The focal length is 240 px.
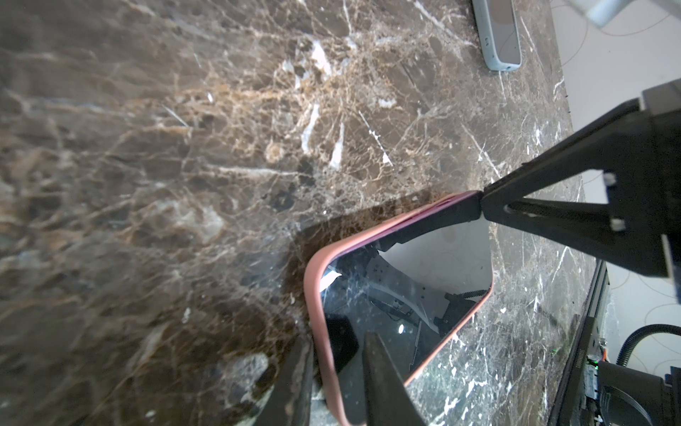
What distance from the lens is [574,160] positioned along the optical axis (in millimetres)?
114

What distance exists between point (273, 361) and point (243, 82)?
10.2cm

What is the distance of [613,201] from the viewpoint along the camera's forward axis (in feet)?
0.362

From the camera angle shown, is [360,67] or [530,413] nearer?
[360,67]

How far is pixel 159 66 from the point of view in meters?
0.078

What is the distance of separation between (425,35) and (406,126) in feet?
0.244

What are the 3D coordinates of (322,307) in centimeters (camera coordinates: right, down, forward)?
(-0.6, 3.3, 9.0)

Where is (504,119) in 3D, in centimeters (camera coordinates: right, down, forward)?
(17.0, -8.9, 24.3)

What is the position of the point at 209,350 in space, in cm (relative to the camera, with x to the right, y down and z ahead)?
(-4.3, 4.3, 8.0)

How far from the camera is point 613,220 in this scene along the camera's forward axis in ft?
0.371

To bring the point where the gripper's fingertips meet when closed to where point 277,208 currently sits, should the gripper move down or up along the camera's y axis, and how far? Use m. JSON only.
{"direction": "up", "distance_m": 0.053}

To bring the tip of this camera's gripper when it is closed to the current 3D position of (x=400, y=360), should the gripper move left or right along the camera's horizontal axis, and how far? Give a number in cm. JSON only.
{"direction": "right", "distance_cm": 3.1}

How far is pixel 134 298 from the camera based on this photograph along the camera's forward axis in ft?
0.229

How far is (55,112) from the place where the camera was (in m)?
0.064

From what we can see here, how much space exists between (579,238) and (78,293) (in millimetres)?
208

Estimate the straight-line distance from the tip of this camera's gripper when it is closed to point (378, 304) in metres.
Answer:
0.026

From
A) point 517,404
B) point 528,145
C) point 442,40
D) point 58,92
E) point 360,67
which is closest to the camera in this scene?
point 58,92

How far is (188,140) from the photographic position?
0.266 feet

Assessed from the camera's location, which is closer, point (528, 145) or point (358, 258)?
point (358, 258)

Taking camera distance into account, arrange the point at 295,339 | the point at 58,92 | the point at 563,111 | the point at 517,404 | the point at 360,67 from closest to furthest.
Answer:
1. the point at 58,92
2. the point at 295,339
3. the point at 360,67
4. the point at 517,404
5. the point at 563,111

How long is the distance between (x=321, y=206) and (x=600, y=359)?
439 millimetres

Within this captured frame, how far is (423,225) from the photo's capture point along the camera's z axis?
12.6 cm

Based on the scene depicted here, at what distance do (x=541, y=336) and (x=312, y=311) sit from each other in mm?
295

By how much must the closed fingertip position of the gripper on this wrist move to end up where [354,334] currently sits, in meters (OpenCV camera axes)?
(0.008, -0.004, 0.004)

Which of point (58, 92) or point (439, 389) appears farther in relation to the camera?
point (439, 389)

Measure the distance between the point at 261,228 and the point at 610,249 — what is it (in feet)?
0.544

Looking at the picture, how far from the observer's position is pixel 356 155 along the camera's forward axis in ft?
0.406
